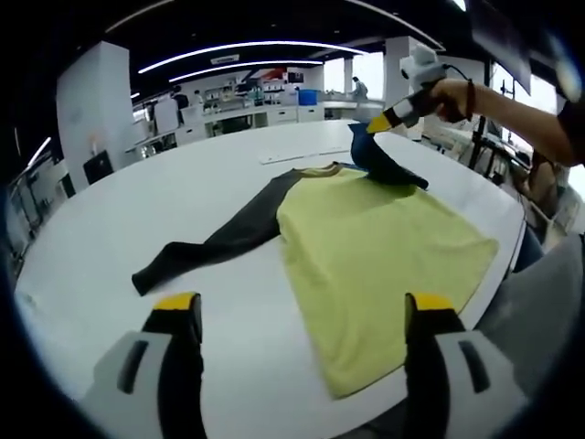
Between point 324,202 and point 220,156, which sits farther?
point 220,156

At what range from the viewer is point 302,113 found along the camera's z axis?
91.45 inches

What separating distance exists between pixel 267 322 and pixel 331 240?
0.15m

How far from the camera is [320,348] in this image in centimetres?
15.2

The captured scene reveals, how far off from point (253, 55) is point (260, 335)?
7057 millimetres

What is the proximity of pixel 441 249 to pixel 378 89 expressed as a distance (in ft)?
19.10

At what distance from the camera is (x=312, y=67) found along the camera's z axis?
539.1 cm

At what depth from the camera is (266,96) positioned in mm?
4864

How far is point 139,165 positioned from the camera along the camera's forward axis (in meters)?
0.74

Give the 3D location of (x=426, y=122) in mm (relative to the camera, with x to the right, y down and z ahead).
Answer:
(3302, -2427, 3851)

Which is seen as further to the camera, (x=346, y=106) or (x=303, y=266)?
(x=346, y=106)

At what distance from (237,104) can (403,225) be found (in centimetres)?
361.7

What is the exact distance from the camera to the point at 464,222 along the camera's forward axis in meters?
0.28

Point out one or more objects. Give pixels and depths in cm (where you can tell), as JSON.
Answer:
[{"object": "garment", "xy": [375, 256], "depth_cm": 24.4}, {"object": "tan-brown collar", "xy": [320, 170], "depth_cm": 46.1}, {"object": "white table", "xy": [110, 238]}, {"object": "white bench", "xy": [137, 210], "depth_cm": 36.7}]

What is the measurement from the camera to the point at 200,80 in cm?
451.9

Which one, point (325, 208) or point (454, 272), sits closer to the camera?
point (454, 272)

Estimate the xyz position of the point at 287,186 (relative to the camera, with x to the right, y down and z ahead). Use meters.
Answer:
(-0.029, -0.060, 0.404)

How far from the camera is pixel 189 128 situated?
1.85 meters
